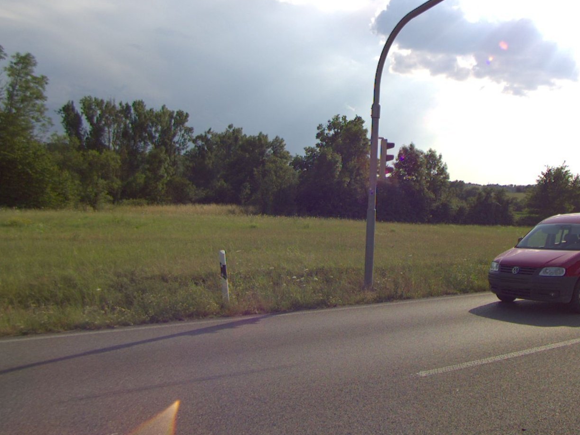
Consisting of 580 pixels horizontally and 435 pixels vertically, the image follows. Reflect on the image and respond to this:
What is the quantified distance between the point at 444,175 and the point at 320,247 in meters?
51.6

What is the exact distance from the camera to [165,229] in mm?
16414

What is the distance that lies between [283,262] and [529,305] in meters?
5.35

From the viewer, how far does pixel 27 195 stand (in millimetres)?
43056

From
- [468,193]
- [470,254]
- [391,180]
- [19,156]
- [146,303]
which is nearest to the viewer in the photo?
[146,303]

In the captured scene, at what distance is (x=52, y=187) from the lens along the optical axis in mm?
47342

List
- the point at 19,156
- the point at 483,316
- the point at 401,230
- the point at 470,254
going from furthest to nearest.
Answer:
the point at 19,156 → the point at 401,230 → the point at 470,254 → the point at 483,316

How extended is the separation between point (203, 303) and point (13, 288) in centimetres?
305

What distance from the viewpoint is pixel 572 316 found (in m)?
7.33

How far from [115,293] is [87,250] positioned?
2714 mm

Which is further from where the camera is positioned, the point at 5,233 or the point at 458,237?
the point at 458,237

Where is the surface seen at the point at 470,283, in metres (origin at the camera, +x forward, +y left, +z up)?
(10.92, -4.36, -1.54)

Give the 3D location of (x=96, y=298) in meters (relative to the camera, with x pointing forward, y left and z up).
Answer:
(8.30, 3.24, -1.33)

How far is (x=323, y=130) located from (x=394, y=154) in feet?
51.6

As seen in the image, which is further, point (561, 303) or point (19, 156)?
point (19, 156)

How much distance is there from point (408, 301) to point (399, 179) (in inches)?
1958

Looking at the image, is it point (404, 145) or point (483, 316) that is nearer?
point (483, 316)

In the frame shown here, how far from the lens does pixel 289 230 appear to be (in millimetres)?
18352

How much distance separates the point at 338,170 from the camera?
202ft

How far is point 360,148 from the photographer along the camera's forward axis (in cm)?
5842

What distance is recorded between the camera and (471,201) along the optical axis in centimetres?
6127

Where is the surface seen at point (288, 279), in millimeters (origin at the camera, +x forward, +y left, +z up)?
(9839, 8, -1261)

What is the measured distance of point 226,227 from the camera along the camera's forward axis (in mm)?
18577
